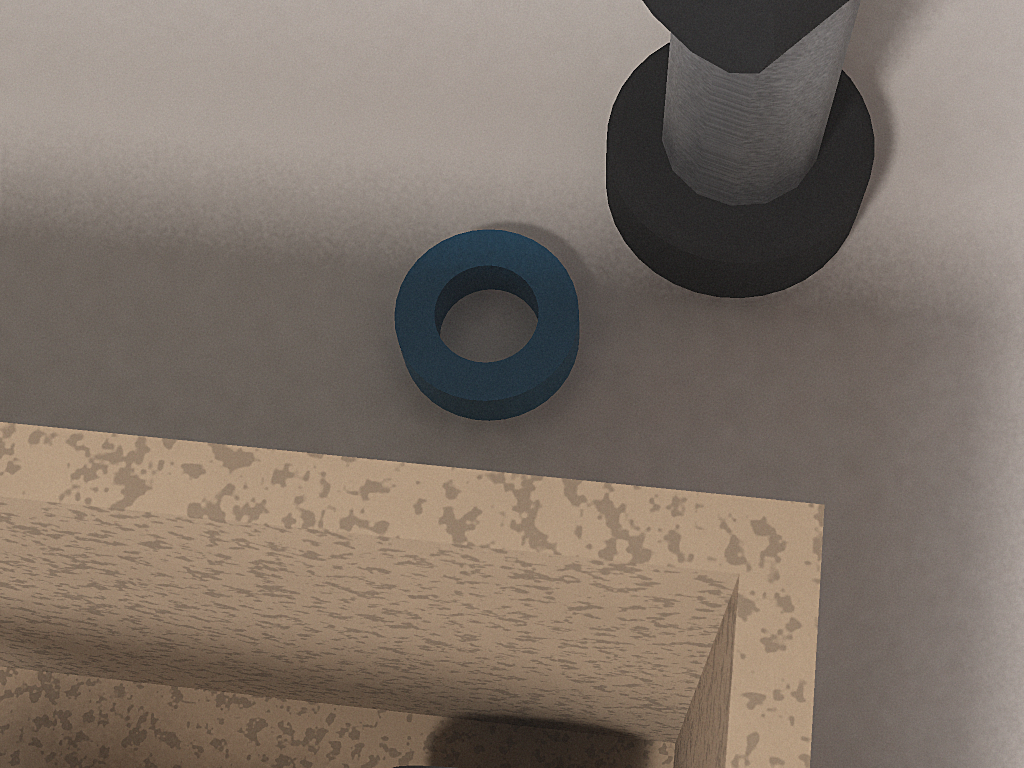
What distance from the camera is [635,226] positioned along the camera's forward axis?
1.616ft

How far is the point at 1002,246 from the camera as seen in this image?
20.09 inches

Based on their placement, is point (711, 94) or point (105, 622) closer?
point (105, 622)

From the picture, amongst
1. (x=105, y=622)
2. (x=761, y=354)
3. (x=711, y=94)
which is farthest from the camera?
(x=761, y=354)

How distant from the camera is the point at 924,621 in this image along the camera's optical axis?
472mm

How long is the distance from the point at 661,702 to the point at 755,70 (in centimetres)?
15.3

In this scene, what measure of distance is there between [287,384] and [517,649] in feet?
0.607

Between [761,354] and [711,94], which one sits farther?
[761,354]

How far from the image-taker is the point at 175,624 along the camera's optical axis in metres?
0.368

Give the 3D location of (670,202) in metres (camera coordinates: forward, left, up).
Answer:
(0.482, -0.048, 0.055)

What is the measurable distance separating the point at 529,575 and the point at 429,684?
0.142 m

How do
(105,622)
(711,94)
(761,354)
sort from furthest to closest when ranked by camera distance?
1. (761,354)
2. (711,94)
3. (105,622)

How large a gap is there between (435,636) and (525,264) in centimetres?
17.9

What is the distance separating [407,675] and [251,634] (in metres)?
0.048

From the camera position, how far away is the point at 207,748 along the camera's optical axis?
466mm

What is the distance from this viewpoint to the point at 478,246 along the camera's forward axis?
19.61 inches

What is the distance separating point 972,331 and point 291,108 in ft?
0.768

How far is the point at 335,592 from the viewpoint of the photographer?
310 mm

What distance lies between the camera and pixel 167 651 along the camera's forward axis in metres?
0.409

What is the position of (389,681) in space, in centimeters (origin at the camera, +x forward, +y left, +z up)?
(41.2, 3.1, -7.6)

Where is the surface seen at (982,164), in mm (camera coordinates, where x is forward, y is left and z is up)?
(520, -153, 71)

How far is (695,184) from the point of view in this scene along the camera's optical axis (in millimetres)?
479
